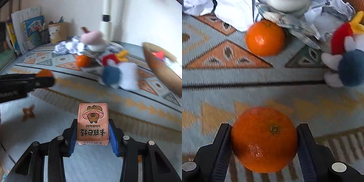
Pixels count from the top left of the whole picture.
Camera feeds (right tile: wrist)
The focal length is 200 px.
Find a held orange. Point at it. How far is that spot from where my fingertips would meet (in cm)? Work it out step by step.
Where the fingertips would meet: pixel (262, 129), depth ≈ 13.1 cm
Held orange: pixel (264, 139), depth ≈ 10.0 cm
Forward = object depth - fingertip depth = 10.0 - 13.1 = -3.1 cm
Right of the fingertips ≈ 0.1 cm
Down from the fingertips ≈ -0.3 cm
Distance = √(forward² + right² + down²) = √((-3.1)² + 0.1² + (-0.3)²) = 3.1 cm
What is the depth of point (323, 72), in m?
0.21
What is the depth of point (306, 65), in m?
0.21
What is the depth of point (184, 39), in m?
0.19
